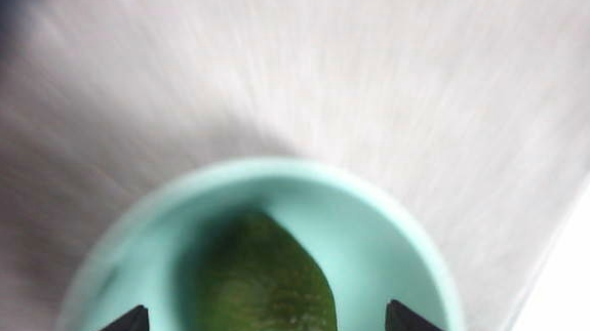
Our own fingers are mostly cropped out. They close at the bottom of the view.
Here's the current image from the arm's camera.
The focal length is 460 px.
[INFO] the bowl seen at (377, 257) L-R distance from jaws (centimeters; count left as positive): -3.7
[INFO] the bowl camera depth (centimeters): 16.3
